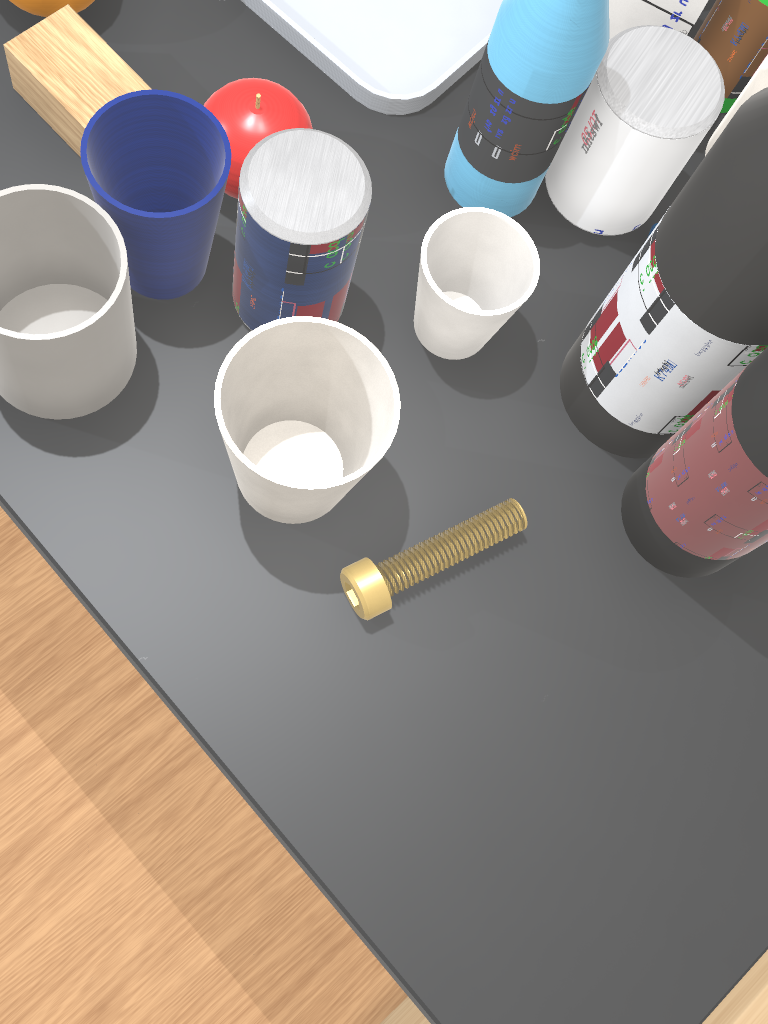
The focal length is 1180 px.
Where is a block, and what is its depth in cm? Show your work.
Location: (67, 72)
Edge pixels: (34, 108), (104, 41)
Apparent size = sqrt((104 - 34)^2 + (108 - 41)^2) = 97 px
True size ≈ 5.9 cm
Distance = focal length * true size / apparent size = 1180 * 5.9 / 97 = 71.8 cm
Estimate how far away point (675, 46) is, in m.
0.655
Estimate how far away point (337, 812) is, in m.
0.610
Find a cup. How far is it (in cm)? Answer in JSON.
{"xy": [304, 414], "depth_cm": 66.1}
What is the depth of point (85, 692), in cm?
151.9
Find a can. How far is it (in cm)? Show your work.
Location: (298, 226)
Edge pixels: (236, 226), (362, 234)
Apparent size = sqrt((362 - 236)^2 + (234 - 226)^2) = 126 px
True size ≈ 6.4 cm
Distance = focal length * true size / apparent size = 1180 * 6.4 / 126 = 59.9 cm
